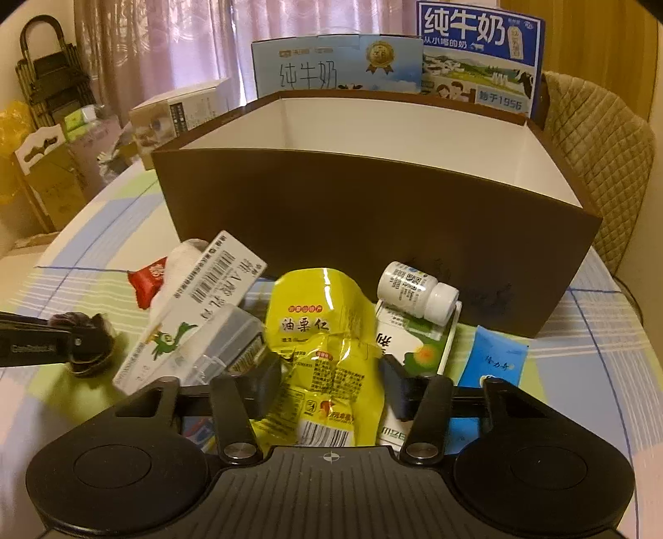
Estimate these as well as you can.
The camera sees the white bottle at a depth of 7.1 inches.
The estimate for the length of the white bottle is 1.9 inches.
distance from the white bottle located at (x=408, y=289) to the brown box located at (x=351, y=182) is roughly 2.8 inches
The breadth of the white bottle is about 1.0 inches.
